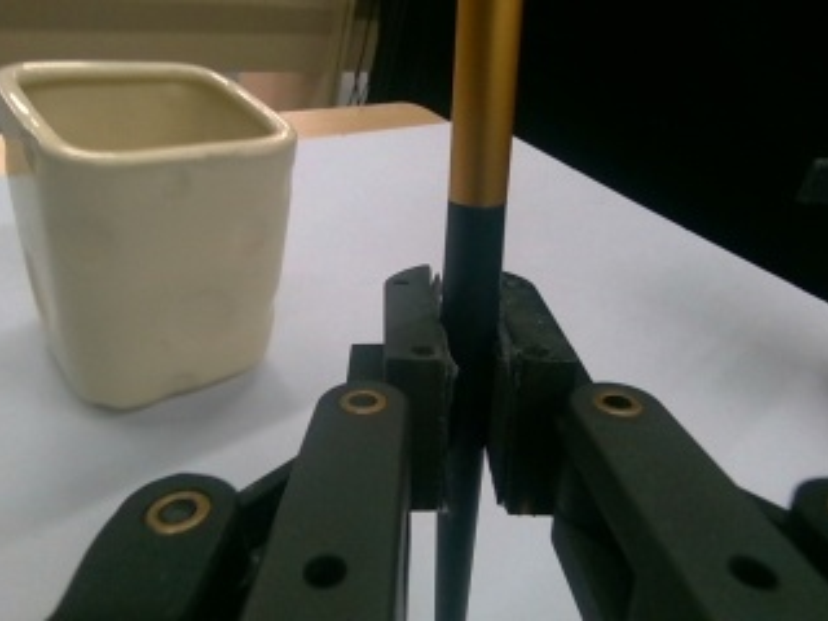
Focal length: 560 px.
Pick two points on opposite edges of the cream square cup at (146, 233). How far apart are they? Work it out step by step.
Physical span ≈ 13.1 cm
Edge pixels: (146, 63), (146, 404)
Span in pixels = 404 - 63 = 341 px
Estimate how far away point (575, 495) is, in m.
0.08
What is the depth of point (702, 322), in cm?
37.9
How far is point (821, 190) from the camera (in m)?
0.32
